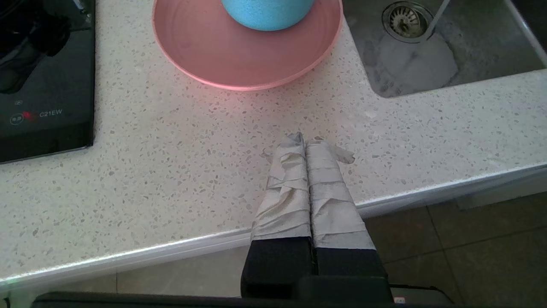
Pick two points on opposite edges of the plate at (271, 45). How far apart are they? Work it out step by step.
True size ≈ 16.4 cm
Edge pixels: (159, 45), (332, 45)
Apparent size = 332 − 159 = 173 px
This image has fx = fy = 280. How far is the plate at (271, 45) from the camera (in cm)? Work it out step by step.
Distance from the camera = focal length × true size ÷ apparent size = 280 × 16.4 ÷ 173 = 26.5 cm
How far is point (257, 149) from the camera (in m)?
0.265
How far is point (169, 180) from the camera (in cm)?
25.6
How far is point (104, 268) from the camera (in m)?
0.257
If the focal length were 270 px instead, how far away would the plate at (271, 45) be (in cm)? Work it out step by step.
Distance from the camera = focal length × true size ÷ apparent size = 270 × 16.4 ÷ 173 = 25.6 cm
